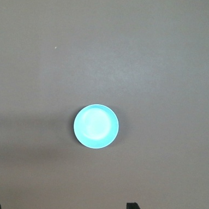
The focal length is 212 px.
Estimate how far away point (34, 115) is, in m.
0.603
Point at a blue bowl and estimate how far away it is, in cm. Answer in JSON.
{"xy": [95, 126], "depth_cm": 59.8}
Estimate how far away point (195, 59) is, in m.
0.570
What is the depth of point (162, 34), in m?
0.560
